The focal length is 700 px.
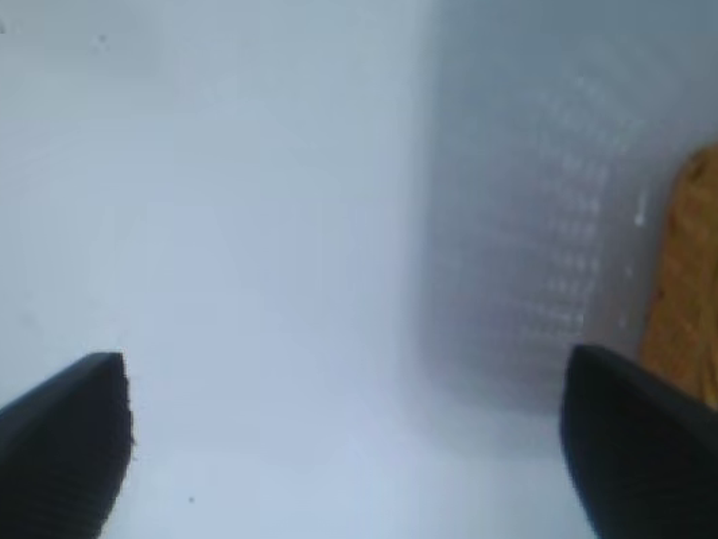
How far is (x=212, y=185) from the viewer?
0.804 ft

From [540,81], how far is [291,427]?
0.542ft

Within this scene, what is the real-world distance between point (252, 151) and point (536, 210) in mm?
108

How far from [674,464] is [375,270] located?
180 mm

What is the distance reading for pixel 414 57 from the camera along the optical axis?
237 millimetres

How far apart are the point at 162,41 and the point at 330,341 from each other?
12.5 centimetres

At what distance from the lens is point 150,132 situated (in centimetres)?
23.6

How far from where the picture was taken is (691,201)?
0.24 m

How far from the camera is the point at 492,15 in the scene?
0.23 m

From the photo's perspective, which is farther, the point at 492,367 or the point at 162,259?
the point at 492,367

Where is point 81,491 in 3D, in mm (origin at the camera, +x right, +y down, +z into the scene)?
(-41, 33, 105)

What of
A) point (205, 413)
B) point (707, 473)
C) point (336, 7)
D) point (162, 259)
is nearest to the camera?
point (707, 473)

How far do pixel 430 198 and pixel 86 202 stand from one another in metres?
0.12

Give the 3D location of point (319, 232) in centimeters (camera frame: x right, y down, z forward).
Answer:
(-1.4, -1.4, 25.6)

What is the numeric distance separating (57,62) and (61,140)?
25 millimetres

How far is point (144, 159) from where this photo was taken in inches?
9.40

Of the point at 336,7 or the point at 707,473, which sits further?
the point at 336,7

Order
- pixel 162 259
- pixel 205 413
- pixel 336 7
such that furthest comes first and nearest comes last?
pixel 205 413
pixel 162 259
pixel 336 7

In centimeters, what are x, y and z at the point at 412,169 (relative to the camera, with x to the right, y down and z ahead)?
(2.0, -3.6, 25.1)

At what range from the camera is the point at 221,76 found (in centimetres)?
23.1

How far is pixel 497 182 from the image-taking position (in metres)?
0.26

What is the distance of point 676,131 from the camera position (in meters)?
0.26

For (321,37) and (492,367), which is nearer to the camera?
(321,37)
